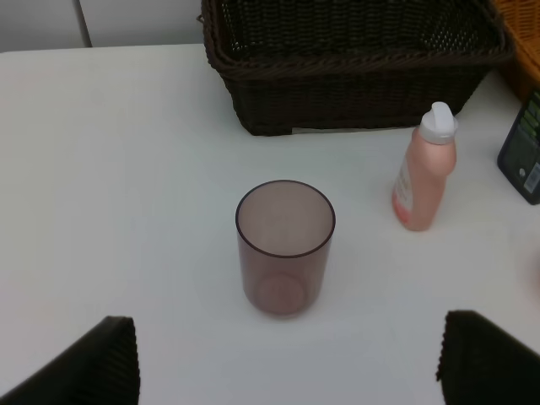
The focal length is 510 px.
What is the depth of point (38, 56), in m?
0.634
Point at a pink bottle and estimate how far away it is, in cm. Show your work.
Location: (430, 158)
Opposite edges: (405, 158), (449, 174)
Size in pixels = sqrt((449 - 405)^2 + (174 - 158)^2) = 47 px
Actual size: about 4.0 cm
Distance = focal length * actual size / size in pixels = 510 * 4.0 / 47 = 43.4 cm
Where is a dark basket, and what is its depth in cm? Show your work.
Location: (300, 63)
Opposite edges: (214, 67), (491, 67)
Size in pixels = 491 - 214 = 277 px
Actual size: about 26.1 cm
Distance = focal length * actual size / size in pixels = 510 * 26.1 / 277 = 48.1 cm
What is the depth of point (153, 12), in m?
0.656
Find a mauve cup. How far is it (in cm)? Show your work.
Location: (285, 218)
Opposite edges: (285, 180), (285, 315)
Size in pixels = 315 - 180 = 135 px
Actual size: about 10.5 cm
Distance = focal length * actual size / size in pixels = 510 * 10.5 / 135 = 39.7 cm
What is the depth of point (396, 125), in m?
0.560
